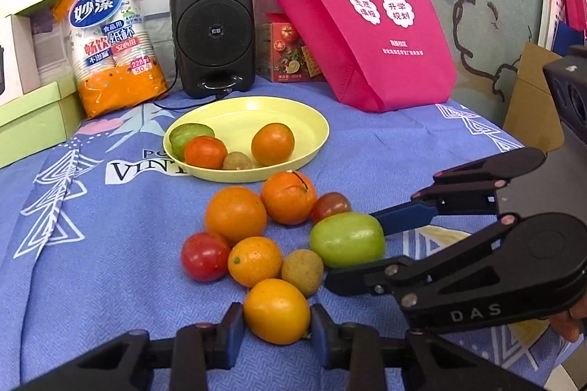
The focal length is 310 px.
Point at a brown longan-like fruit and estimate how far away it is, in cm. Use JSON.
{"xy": [301, 272], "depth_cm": 17.0}
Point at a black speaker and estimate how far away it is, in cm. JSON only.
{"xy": [211, 29], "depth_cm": 37.3}
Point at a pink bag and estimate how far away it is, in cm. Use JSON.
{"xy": [381, 37], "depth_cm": 39.9}
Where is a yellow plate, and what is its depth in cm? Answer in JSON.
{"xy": [307, 123], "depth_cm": 35.3}
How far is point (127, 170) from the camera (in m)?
0.281
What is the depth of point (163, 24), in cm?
43.2
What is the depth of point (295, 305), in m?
0.142
